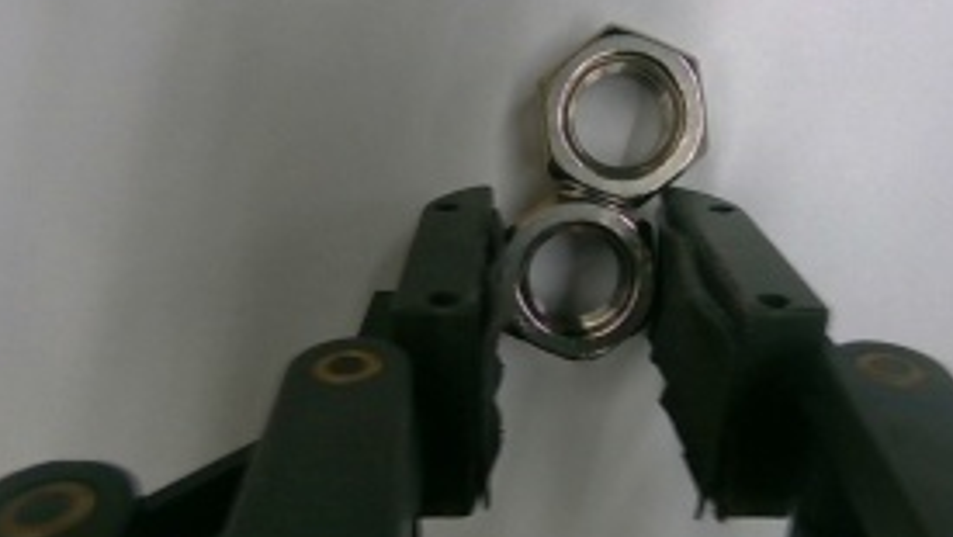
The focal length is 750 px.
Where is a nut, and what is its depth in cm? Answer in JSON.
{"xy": [622, 53], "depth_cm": 9.7}
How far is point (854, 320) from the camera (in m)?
0.109
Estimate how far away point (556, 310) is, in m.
0.106
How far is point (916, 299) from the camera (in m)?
0.108
